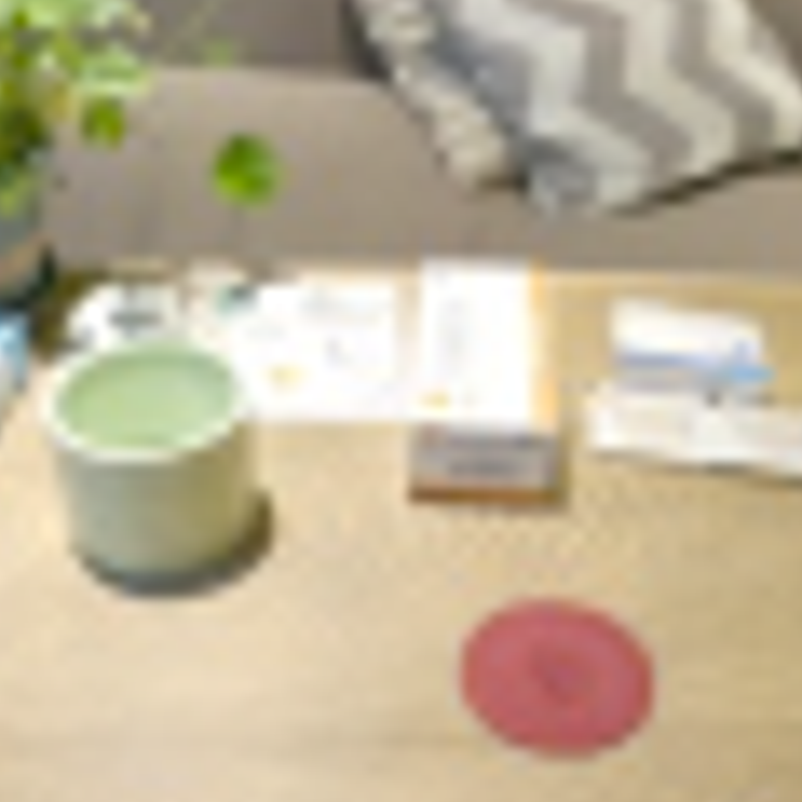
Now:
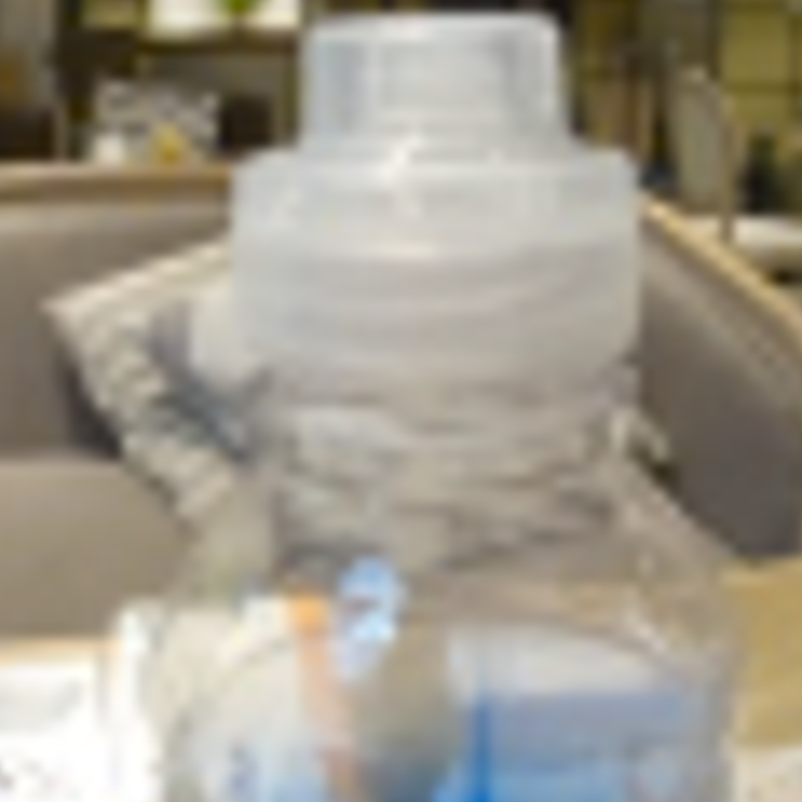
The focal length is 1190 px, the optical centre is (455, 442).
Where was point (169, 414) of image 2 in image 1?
[435, 59]
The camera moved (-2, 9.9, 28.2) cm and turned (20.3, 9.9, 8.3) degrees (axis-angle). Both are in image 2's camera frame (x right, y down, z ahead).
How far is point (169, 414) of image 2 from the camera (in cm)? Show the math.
In image 1: (435, 59)
Lens distortion: too large to triangulate
Depth ≈ 123.5 cm
